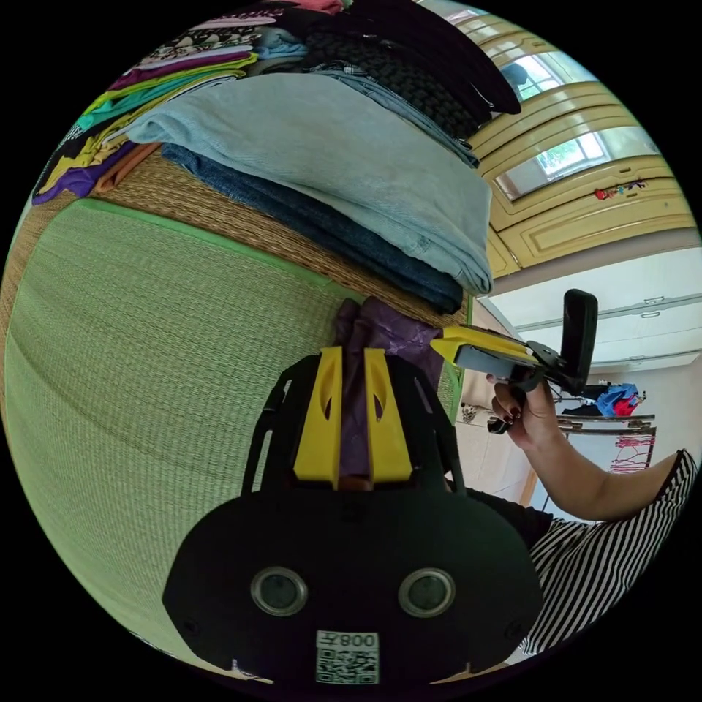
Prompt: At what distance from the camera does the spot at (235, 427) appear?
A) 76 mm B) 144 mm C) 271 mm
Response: B) 144 mm

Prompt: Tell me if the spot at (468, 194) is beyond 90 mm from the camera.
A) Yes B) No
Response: A) Yes

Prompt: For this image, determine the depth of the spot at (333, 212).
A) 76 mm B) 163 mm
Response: B) 163 mm

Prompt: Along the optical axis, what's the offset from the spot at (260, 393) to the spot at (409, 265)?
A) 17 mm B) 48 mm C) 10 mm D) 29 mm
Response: B) 48 mm

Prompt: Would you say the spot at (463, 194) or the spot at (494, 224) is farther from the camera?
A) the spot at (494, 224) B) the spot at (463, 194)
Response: A) the spot at (494, 224)

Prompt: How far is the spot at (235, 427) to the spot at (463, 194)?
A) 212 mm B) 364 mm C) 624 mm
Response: B) 364 mm

